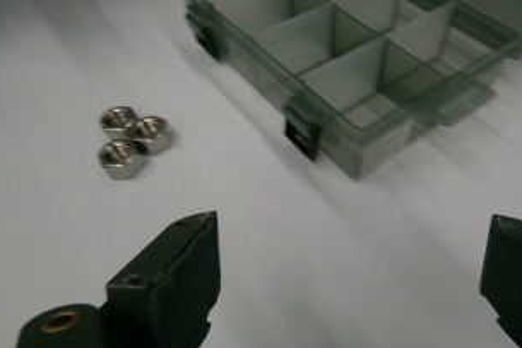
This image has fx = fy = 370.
Edge to edge, the silver hex nut @ (118,115) spans 2.1 centimetres.
